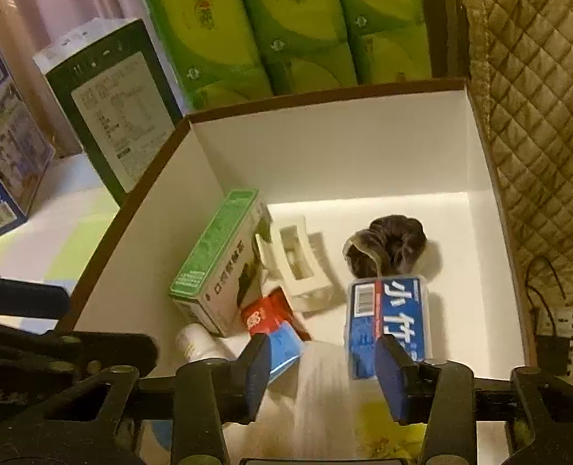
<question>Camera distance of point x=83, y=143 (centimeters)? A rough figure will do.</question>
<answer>44 cm</answer>
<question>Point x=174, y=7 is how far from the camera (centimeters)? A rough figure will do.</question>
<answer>33 cm</answer>
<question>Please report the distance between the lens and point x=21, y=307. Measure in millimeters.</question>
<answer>187 mm</answer>
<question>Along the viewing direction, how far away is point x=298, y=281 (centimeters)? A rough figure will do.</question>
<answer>31 cm</answer>
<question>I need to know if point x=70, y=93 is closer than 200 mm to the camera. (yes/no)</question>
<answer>No</answer>
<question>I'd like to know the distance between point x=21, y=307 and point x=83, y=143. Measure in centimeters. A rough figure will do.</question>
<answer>31 cm</answer>
